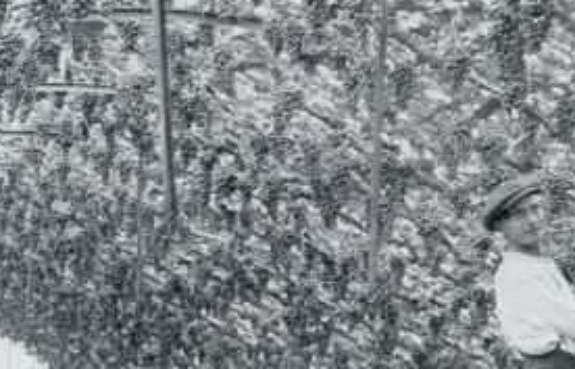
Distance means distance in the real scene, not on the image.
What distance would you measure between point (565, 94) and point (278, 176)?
4.64 meters

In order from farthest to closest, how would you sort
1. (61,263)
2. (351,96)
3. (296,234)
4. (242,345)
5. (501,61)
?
(61,263) → (242,345) → (296,234) → (351,96) → (501,61)

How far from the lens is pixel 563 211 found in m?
8.34

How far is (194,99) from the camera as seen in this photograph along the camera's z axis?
1110cm

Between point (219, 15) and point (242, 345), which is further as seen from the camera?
point (242, 345)

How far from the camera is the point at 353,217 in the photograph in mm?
11779

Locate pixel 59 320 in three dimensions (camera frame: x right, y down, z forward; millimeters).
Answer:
(-4116, 2440, 24824)

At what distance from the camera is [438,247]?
33.9ft

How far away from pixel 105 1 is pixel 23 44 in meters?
0.61

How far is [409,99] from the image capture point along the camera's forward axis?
887 cm

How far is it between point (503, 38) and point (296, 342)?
816cm

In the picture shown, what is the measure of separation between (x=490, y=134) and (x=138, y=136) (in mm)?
5025

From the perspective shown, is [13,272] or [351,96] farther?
[13,272]

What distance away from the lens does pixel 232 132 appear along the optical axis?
11.9 meters

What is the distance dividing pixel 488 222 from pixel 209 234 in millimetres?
9431

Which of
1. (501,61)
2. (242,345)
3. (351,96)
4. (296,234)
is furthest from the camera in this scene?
(242,345)

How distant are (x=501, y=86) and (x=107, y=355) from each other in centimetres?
1631

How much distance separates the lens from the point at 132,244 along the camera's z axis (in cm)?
1868

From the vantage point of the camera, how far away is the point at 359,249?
11.9 meters

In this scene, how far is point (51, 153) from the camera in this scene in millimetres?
17193

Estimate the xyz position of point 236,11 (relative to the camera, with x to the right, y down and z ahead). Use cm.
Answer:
(-35, -116, 944)

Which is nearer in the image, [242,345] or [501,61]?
[501,61]

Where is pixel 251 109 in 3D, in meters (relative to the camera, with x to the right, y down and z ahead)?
(-0.30, -0.61, 11.44)
